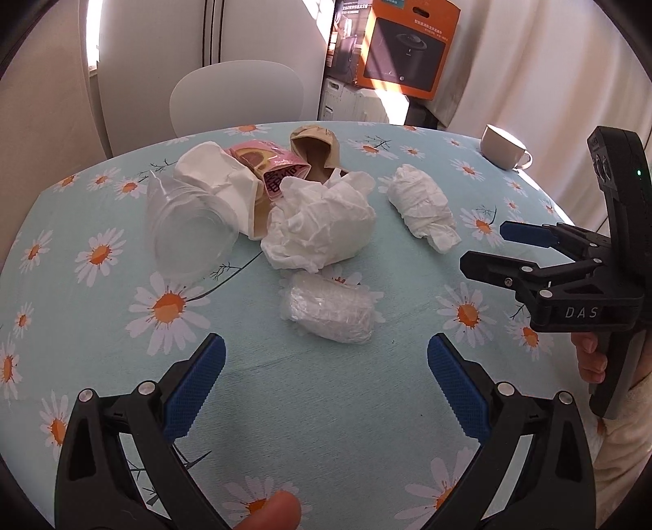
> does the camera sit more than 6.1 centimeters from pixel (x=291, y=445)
Yes.
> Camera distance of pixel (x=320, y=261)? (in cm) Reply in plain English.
The depth of pixel (x=320, y=261) is 13.3 centimeters.
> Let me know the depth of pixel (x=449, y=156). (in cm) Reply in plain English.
Pixel (x=449, y=156) lies at roughly 35.9 centimeters from the camera.
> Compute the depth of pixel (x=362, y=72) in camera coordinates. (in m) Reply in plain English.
The z-distance from the camera to pixel (x=362, y=72) is 0.720 meters.
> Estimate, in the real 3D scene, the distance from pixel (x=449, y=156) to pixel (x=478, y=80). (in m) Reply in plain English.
A straight line from pixel (x=449, y=156) to pixel (x=478, y=80) would be 0.795 meters long.
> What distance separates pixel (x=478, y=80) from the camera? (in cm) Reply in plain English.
Seen from the camera, pixel (x=478, y=80) lies at a depth of 68.2 centimeters.
